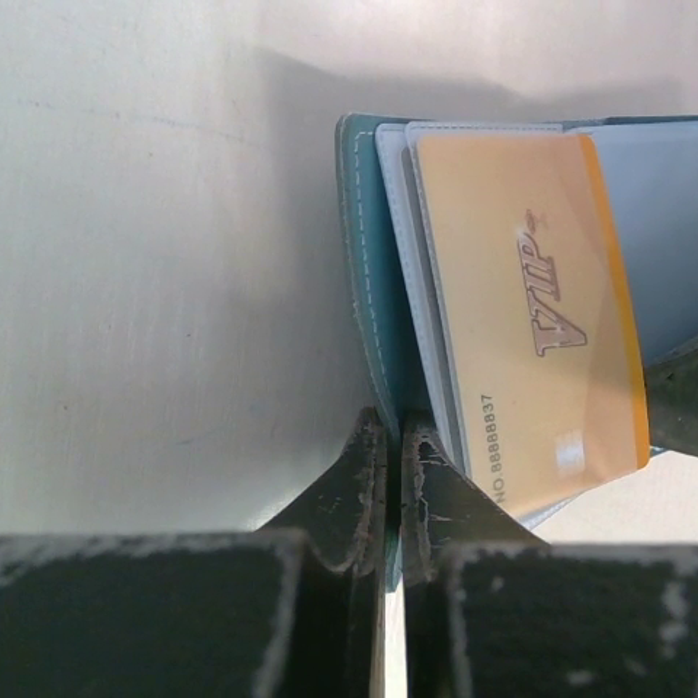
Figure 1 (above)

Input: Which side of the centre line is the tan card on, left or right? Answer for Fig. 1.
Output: right
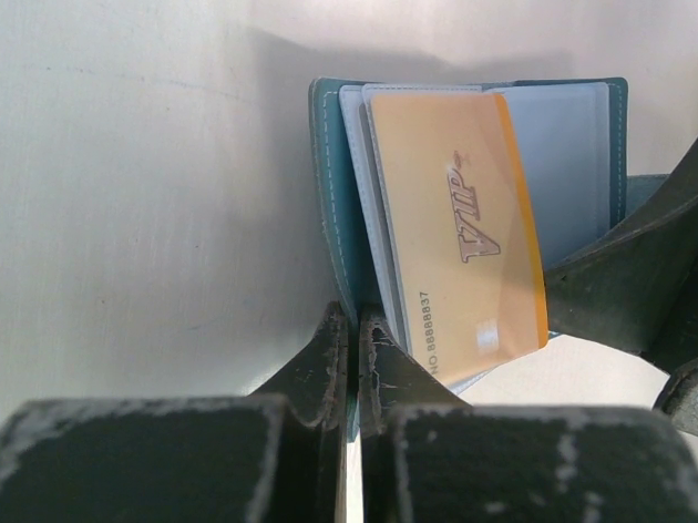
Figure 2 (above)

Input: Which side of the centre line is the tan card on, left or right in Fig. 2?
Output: right
